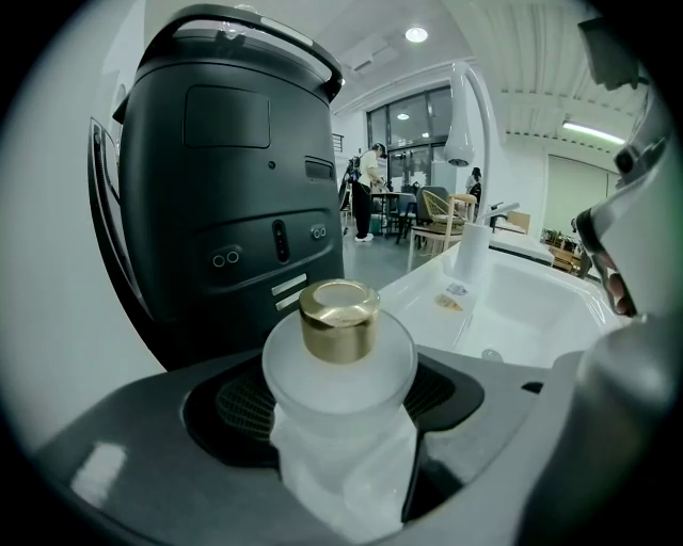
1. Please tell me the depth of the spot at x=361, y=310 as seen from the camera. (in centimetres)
Looks like 6.9 centimetres.
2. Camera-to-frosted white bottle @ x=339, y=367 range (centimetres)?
7.2 centimetres from the camera.
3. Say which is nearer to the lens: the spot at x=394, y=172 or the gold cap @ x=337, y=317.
The gold cap @ x=337, y=317 is in front.
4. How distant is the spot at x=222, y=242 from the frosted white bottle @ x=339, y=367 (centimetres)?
27.5 centimetres
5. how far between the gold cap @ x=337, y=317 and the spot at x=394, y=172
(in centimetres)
Roughly 576.8 centimetres.
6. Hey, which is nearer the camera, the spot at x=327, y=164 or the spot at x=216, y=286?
The spot at x=216, y=286, it seems.
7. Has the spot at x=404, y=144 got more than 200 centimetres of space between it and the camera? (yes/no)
Yes.
